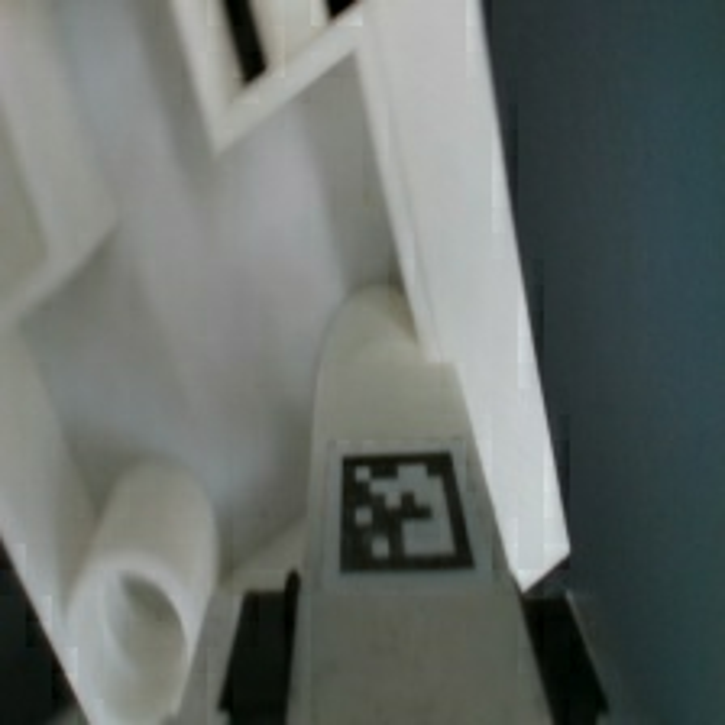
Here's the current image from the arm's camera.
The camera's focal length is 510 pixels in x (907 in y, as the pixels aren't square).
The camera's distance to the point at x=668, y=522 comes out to 0.171 metres.
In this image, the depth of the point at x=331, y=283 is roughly 0.142 metres.
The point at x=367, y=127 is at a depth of 0.134 metres.
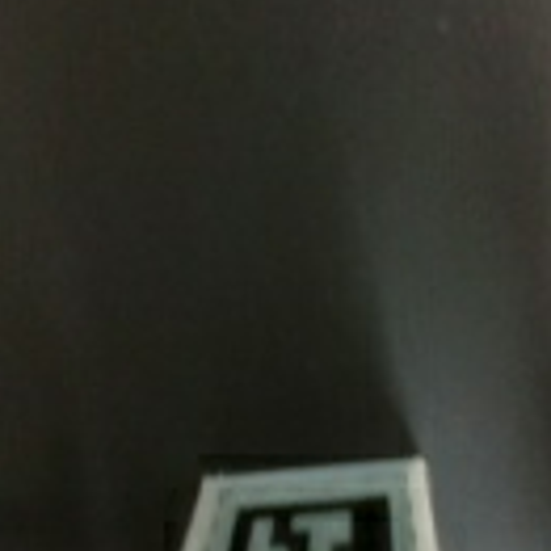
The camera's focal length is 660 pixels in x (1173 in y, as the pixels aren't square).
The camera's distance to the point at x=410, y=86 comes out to 0.085 metres.
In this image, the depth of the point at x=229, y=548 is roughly 0.080 metres.
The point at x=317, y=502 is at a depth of 0.085 metres.
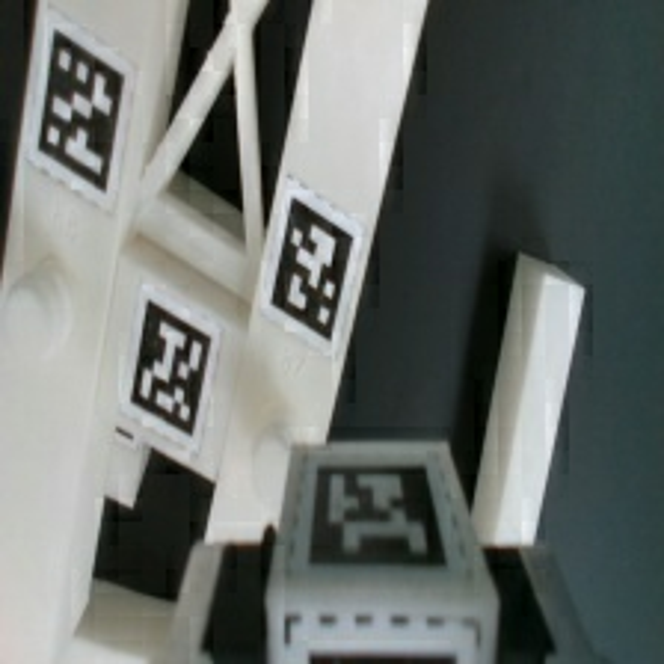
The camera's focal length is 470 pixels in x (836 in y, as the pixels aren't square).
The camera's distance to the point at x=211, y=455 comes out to 0.149 metres.
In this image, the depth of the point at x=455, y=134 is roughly 0.237 metres.
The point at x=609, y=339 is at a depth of 0.257 metres.
